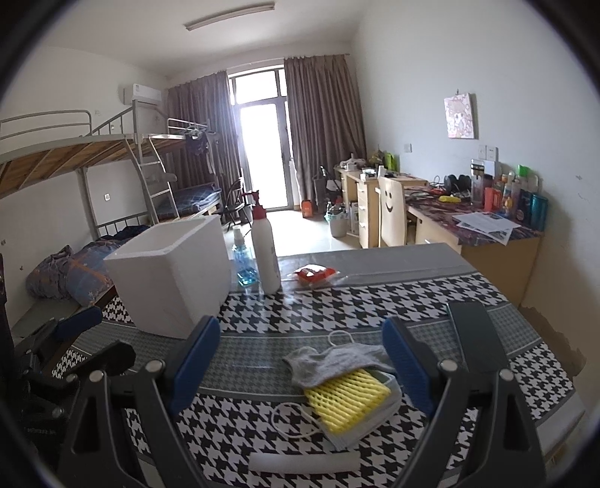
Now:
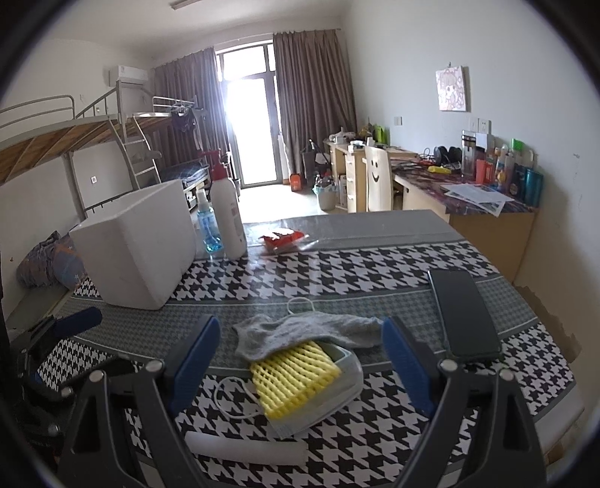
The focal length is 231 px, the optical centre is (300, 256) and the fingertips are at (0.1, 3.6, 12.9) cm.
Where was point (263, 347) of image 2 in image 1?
[315, 376]
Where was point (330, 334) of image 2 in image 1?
[374, 362]
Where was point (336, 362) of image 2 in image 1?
[385, 384]
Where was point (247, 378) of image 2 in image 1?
[301, 403]
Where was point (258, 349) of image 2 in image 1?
[311, 377]
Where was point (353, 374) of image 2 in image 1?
[396, 394]
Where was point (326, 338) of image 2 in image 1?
[372, 366]
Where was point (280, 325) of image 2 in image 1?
[327, 356]
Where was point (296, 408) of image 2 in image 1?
[355, 424]
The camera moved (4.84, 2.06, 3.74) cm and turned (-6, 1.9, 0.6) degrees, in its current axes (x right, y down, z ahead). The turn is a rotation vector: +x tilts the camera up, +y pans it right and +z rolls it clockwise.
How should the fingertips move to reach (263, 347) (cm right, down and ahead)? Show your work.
In image 1: (315, 376)
Lens distortion: too large to triangulate
Estimated depth ≈ 21.7 cm
Right of the camera ≈ -3.7 cm
Down from the camera ≈ 9.2 cm
From the fingertips = (right, down, depth) − fingertips = (-3.7, 9.2, 21.7) − (0.1, 3.6, 12.9) = (-3.8, 5.6, 8.8) cm
Would the fingertips close on that exact spot? no
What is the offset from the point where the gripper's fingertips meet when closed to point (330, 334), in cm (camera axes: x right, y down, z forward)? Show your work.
In image 1: (374, 362)
Lens distortion: too large to triangulate
Estimated depth ≈ 20.2 cm
Right of the camera ≈ 2.8 cm
Down from the camera ≈ 7.2 cm
From the fingertips = (right, down, depth) − fingertips = (2.8, 7.2, 20.2) − (0.1, 3.6, 12.9) = (2.7, 3.6, 7.3) cm
Would the fingertips close on that exact spot? no
